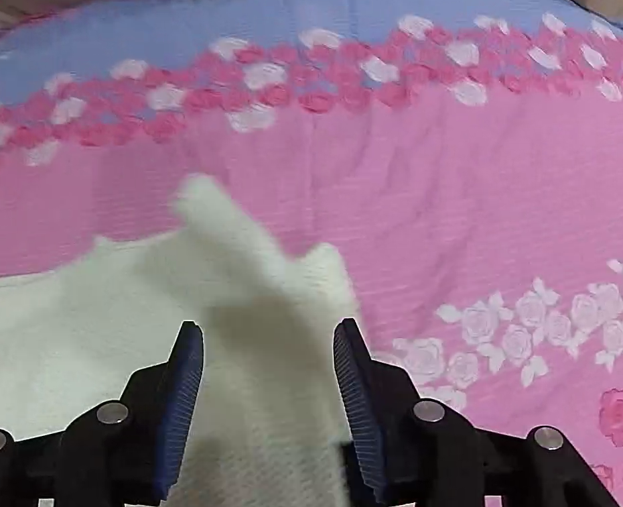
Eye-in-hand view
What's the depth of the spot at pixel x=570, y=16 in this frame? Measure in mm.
Estimated at 397 mm.

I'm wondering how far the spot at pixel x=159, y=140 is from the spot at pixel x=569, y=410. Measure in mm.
The distance is about 357 mm.

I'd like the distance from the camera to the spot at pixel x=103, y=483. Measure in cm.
I'd estimate 6 cm.

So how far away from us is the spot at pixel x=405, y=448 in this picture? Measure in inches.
Its depth is about 3 in.

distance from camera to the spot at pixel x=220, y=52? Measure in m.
I'd estimate 0.36 m.

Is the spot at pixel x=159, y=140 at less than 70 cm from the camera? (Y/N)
Y.

